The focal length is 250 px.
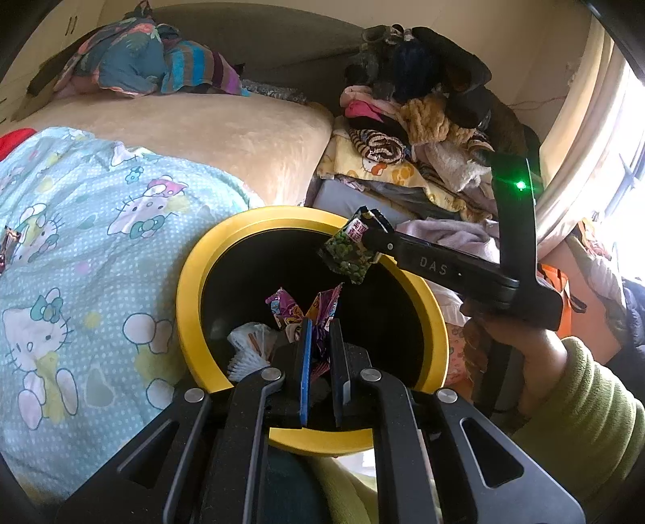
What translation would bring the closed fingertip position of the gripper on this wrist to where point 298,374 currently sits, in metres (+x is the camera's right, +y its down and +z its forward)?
(-0.008, 0.003, -0.051)

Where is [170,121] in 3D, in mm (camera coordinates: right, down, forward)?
(-396, -381, 482)

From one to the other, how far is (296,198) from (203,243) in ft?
1.777

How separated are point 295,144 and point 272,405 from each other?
0.653m

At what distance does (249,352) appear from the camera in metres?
0.341

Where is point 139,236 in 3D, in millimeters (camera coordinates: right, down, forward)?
(-188, -30, 205)

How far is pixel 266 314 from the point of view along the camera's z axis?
38.2 cm

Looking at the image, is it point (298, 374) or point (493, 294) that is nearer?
point (298, 374)

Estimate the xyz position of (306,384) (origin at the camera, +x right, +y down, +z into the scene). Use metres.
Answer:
(-0.005, 0.040, 0.076)

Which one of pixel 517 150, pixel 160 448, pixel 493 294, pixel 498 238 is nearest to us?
pixel 160 448

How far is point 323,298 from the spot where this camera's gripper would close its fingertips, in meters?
0.020

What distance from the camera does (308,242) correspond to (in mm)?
321

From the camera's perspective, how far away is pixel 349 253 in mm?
235

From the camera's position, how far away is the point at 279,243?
30.4 cm

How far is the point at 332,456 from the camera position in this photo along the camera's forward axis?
0.430 ft

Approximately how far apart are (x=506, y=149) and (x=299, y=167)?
85.0cm

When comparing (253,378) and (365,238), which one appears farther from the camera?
(365,238)

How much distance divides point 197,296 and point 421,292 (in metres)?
0.245

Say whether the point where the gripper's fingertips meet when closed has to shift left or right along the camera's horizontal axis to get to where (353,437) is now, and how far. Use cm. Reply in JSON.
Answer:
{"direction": "right", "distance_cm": 2.3}

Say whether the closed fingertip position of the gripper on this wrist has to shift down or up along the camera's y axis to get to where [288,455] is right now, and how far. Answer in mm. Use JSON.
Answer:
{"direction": "down", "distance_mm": 120}

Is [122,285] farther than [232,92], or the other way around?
[232,92]

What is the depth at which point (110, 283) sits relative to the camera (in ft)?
0.520

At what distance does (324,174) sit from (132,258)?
0.831 metres

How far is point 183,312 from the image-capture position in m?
0.160

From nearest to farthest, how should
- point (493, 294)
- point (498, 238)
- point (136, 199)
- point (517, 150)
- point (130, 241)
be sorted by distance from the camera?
point (493, 294) < point (130, 241) < point (136, 199) < point (498, 238) < point (517, 150)

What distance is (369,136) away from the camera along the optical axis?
828 millimetres

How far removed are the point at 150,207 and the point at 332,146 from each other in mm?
805
